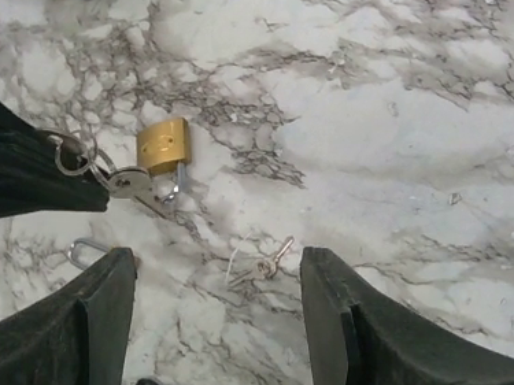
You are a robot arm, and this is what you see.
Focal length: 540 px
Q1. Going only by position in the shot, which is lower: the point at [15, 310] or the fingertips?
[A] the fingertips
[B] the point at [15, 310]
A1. [B]

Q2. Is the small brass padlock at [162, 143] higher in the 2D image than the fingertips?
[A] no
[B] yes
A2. [B]

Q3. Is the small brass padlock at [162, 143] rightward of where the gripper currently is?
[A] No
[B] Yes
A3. [A]

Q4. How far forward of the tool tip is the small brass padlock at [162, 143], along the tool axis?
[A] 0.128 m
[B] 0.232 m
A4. [B]

